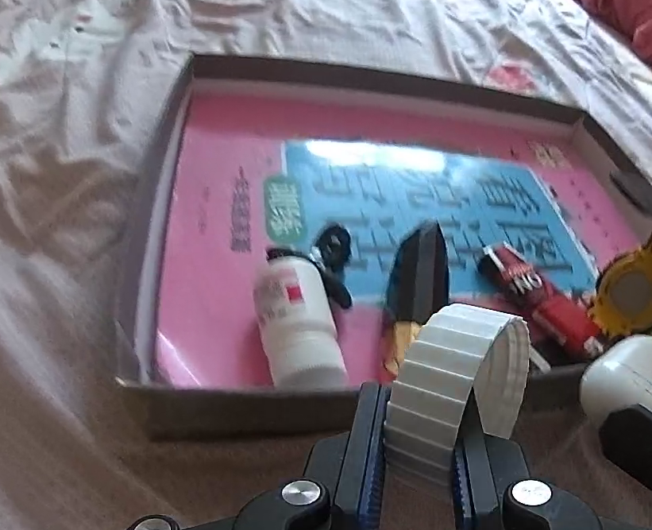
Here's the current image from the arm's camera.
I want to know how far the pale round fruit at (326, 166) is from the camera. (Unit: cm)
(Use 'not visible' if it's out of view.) not visible
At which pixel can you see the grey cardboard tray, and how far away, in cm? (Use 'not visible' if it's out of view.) (240, 410), 14.5 cm
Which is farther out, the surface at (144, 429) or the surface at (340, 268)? The surface at (340, 268), I'd say.
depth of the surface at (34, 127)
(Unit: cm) Close to 24.9 cm.
